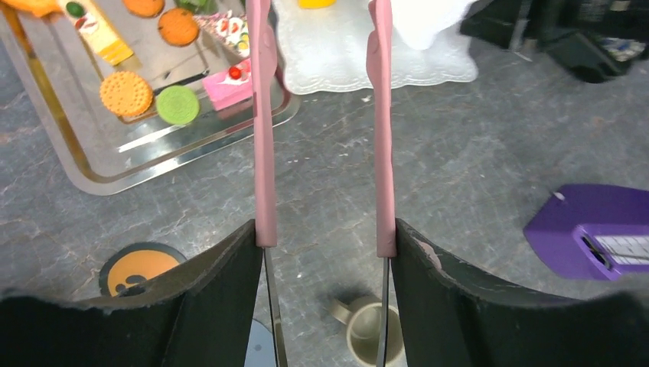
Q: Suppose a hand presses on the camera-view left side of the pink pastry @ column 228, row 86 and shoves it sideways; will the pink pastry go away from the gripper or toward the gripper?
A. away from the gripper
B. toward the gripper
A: B
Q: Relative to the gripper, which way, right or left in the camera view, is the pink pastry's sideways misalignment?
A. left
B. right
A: A
